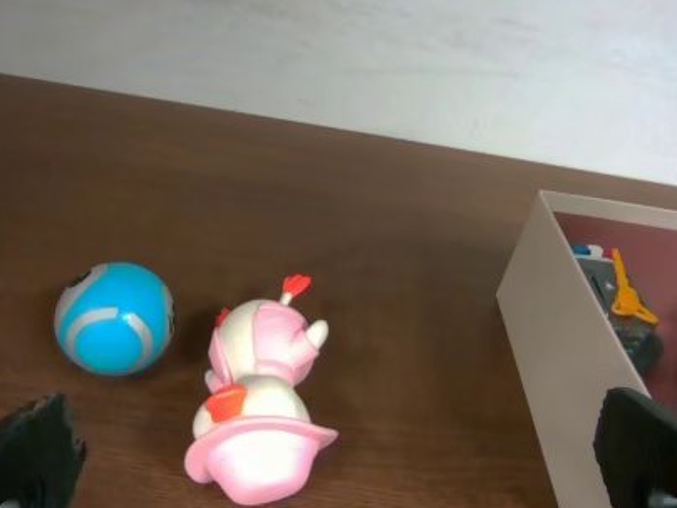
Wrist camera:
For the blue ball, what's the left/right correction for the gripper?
left 11.1 centimetres
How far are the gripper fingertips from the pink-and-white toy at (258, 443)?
14.8 centimetres
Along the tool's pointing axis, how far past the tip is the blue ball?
15.1 centimetres
